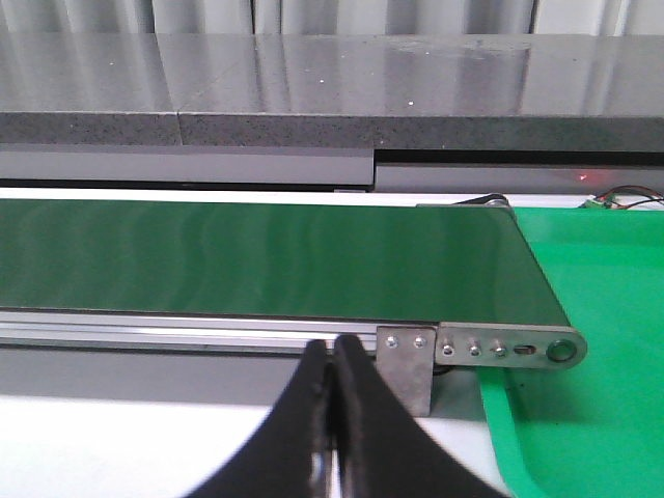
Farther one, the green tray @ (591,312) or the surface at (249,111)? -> surface at (249,111)
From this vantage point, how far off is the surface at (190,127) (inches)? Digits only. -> 23.0
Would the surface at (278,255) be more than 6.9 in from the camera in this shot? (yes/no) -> yes
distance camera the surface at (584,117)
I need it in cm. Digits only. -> 55.2
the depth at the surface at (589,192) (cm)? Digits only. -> 60.8
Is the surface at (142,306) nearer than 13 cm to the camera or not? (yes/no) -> no
